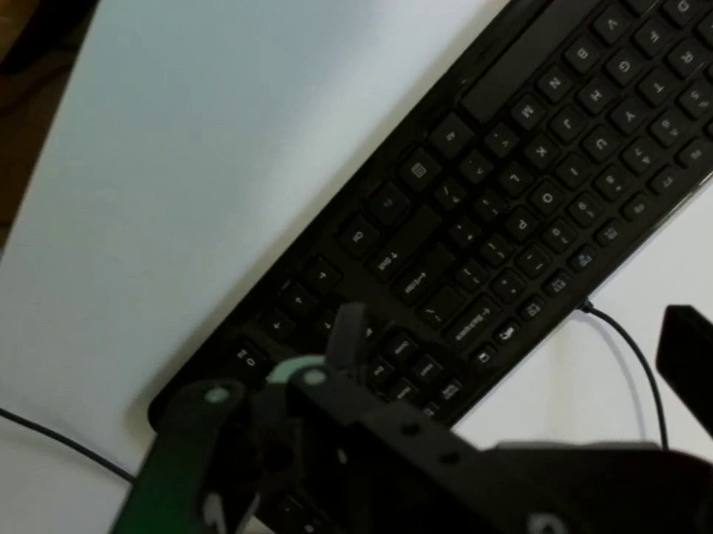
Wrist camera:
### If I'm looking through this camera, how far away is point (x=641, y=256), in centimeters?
That's 29.7 cm.

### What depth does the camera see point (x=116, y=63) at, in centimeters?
About 29.7 cm from the camera.

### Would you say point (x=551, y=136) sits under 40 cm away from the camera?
yes

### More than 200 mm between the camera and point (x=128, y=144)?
yes

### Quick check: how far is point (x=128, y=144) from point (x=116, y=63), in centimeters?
Looks like 4.1 cm.

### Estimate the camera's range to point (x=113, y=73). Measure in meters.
Roughly 0.298 m from the viewpoint.

